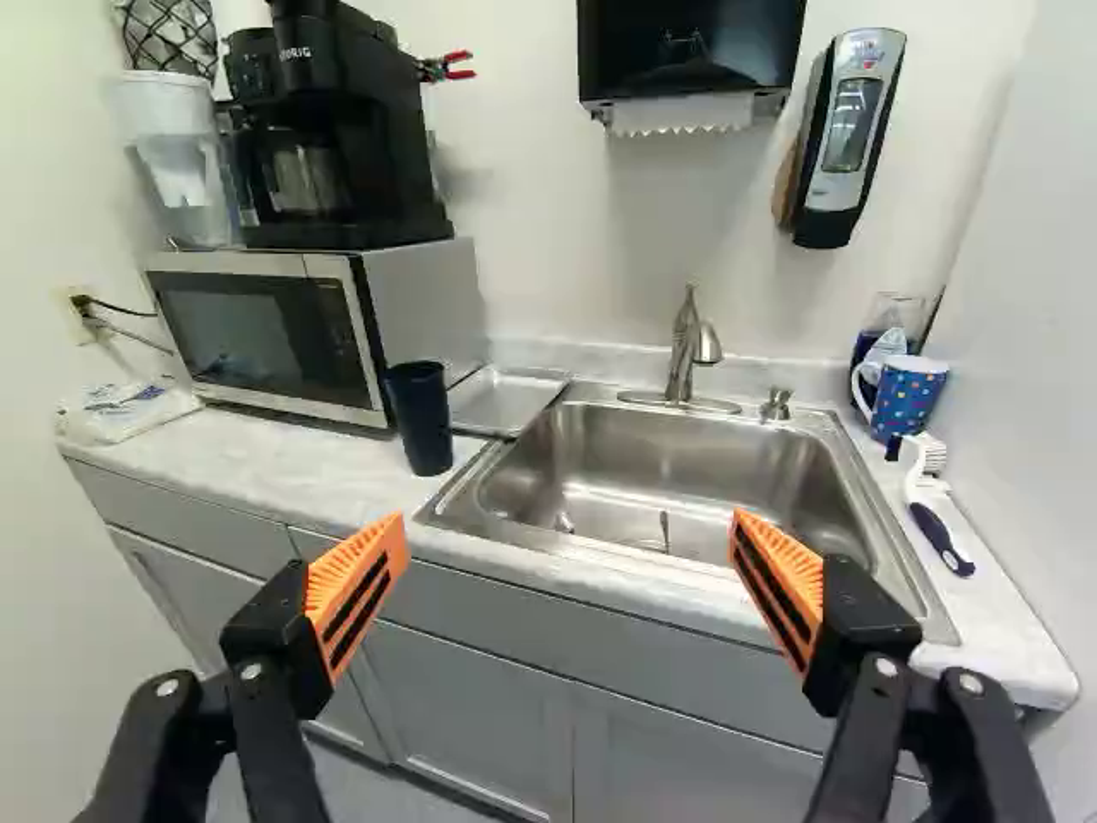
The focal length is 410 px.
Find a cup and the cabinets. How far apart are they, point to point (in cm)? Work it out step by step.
Cup: pixel (419, 415), depth ~ 60.5 cm
Cabinets: pixel (465, 714), depth ~ 69.8 cm
Offset across the image ~ 51.0 cm
Depth offset = 69.8 - 60.5 = 9.3 cm
Total distance = sqrt(offset across the image**2 + depth offset**2) = sqrt(51.0**2 + 9.3**2) = 51.8 cm
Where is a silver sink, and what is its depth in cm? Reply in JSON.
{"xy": [686, 487], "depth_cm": 87.1}
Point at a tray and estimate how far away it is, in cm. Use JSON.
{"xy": [504, 400], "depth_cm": 88.3}
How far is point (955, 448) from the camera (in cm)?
59.1
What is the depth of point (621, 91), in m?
0.575
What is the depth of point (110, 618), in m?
0.878
